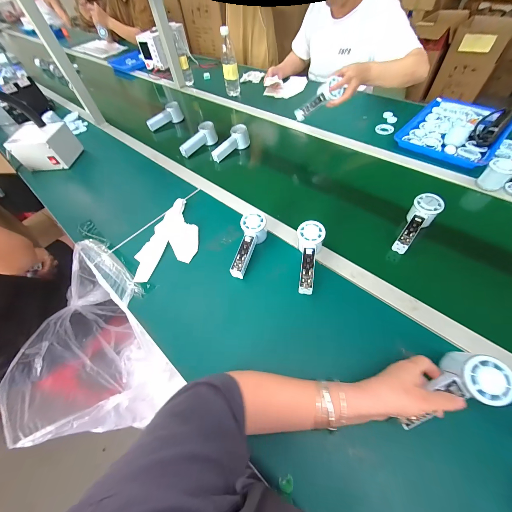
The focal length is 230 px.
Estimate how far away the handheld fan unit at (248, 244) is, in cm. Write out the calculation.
Opposite edges: (257, 212), (242, 279)
Actual size ≈ 15.7 cm
Apparent size = √((257 − 242)² + (279 − 212)²) = 69 px
Distance = focal length × actual size / apparent size = 230 × 15.7 / 69 = 52.3 cm
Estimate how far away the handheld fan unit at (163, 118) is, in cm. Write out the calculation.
Opposite edges: (147, 125), (181, 109)
Actual size ≈ 15.4 cm
Apparent size = √((181 − 147)² + (125 − 109)²) = 38 px
Distance = focal length × actual size / apparent size = 230 × 15.4 / 38 = 93.2 cm
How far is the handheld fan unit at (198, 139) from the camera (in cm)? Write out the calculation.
Opposite edges: (179, 149), (215, 130)
Actual size ≈ 14.5 cm
Apparent size = √((215 − 179)² + (149 − 130)²) = 41 px
Distance = focal length × actual size / apparent size = 230 × 14.5 / 41 = 81.3 cm
